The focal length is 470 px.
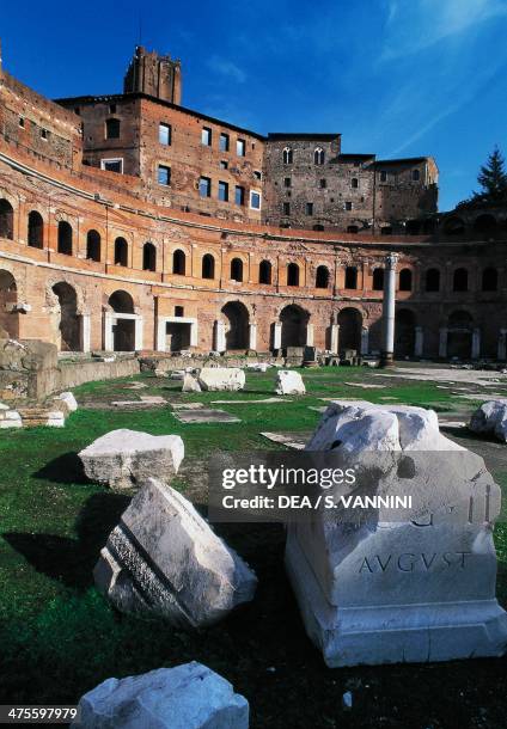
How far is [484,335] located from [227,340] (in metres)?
19.1

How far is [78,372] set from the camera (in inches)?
480

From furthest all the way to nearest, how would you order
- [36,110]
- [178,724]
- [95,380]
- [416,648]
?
[36,110] → [95,380] → [416,648] → [178,724]

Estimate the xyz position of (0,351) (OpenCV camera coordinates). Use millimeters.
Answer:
(-4120, -204, 7676)

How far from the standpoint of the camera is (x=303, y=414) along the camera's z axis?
826 centimetres

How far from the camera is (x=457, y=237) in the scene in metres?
35.1

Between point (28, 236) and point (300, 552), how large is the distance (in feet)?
75.5

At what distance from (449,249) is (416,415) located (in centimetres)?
3701

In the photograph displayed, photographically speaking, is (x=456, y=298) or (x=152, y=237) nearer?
(x=152, y=237)

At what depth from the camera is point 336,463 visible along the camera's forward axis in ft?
7.39

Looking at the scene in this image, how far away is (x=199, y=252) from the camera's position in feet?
103

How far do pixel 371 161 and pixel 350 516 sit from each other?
46.1 metres

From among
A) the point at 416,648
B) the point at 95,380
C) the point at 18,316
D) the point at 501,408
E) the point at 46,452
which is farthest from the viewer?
the point at 95,380

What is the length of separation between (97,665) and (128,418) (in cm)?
556

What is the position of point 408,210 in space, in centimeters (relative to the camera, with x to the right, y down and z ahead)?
(1384, -1373, 4209)

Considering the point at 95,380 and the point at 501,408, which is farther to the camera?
the point at 95,380

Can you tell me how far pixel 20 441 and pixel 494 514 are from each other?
17.3 feet

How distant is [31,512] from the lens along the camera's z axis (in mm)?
3502

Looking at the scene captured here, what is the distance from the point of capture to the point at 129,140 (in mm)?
34096

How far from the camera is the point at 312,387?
1337 cm

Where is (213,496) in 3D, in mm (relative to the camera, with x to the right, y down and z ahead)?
(-316, 1043, 3719)

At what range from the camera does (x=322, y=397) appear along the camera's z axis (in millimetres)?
11023

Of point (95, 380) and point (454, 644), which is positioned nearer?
point (454, 644)
